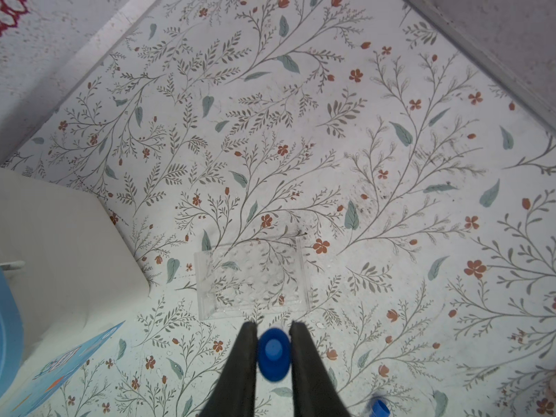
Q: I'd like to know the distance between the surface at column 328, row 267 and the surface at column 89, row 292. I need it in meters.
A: 0.260m
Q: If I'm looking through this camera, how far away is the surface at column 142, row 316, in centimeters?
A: 33.2cm
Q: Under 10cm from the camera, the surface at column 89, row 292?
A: Nope
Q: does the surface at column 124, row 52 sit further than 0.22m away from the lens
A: Yep
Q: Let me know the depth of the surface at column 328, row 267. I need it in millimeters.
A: 285mm
